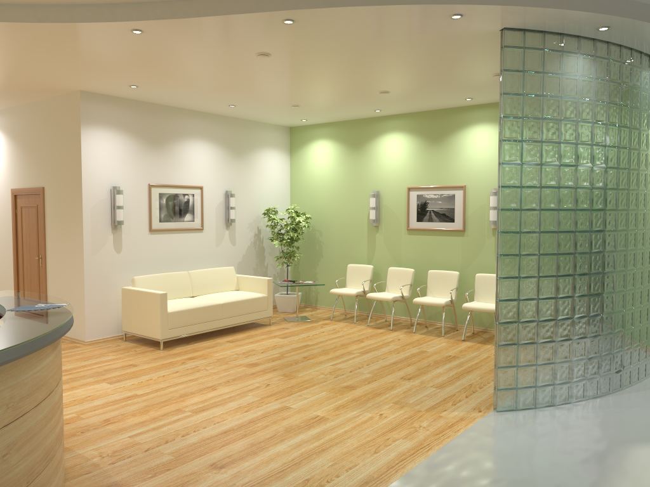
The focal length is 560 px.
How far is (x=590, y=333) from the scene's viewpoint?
17.4 feet

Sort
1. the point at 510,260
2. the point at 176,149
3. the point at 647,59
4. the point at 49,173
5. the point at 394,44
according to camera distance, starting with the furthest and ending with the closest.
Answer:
1. the point at 176,149
2. the point at 49,173
3. the point at 647,59
4. the point at 394,44
5. the point at 510,260

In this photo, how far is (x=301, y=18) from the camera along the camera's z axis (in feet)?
15.0

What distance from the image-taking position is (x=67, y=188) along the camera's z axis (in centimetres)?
761

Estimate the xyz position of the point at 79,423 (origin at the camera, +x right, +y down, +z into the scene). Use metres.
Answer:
(-2.06, 1.51, 4.74)

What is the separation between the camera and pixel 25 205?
840cm

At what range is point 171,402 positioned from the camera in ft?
17.2

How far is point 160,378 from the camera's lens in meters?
5.99

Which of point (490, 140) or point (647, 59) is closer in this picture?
point (647, 59)

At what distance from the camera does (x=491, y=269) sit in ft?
27.1

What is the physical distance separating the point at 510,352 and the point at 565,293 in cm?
76

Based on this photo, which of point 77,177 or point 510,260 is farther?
point 77,177

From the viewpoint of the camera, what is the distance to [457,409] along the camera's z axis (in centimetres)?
508

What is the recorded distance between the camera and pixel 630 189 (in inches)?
218

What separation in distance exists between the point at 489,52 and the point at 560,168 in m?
1.41

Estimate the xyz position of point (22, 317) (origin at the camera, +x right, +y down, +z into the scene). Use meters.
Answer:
(-1.85, 0.45, 3.44)

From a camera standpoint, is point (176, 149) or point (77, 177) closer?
point (77, 177)

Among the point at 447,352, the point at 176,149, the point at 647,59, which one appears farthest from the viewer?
the point at 176,149

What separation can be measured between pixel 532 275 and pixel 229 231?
563 cm

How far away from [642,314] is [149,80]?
20.0ft

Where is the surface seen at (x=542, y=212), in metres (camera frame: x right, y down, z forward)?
(1.93, -0.28, 5.00)

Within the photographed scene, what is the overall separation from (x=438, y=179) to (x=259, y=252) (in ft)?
11.1

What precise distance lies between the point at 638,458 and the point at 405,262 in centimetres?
528
